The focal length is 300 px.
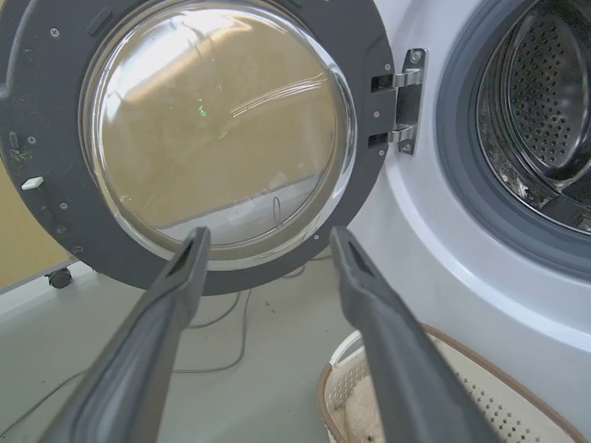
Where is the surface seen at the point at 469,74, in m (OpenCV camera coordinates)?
(0.203, -0.172, 0.365)

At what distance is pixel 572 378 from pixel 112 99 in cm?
60.3

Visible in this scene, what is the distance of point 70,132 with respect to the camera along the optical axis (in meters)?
0.274

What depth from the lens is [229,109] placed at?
307mm

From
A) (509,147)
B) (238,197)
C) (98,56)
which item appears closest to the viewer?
(98,56)

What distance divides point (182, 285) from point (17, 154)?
31.3cm

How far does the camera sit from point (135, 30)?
0.254 meters

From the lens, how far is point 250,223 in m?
0.366

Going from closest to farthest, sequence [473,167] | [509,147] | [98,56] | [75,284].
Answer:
1. [98,56]
2. [473,167]
3. [509,147]
4. [75,284]

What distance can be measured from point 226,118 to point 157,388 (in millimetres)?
290

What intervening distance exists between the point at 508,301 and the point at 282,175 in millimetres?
341

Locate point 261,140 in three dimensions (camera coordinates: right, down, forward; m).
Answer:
(-0.038, -0.090, 0.332)

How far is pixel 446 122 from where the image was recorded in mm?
399

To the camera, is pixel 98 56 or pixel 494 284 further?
pixel 494 284

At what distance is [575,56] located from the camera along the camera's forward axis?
0.550 meters

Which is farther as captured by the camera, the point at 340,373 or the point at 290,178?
the point at 340,373

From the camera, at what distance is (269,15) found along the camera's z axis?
28.4cm

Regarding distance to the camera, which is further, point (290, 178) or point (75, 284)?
point (75, 284)

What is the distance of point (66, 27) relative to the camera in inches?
9.19

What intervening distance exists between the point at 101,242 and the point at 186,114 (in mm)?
186

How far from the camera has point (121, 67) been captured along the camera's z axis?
0.860ft

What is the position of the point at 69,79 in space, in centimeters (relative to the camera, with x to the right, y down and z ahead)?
(-20.9, -13.3, 25.3)

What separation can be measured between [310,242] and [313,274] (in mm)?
411
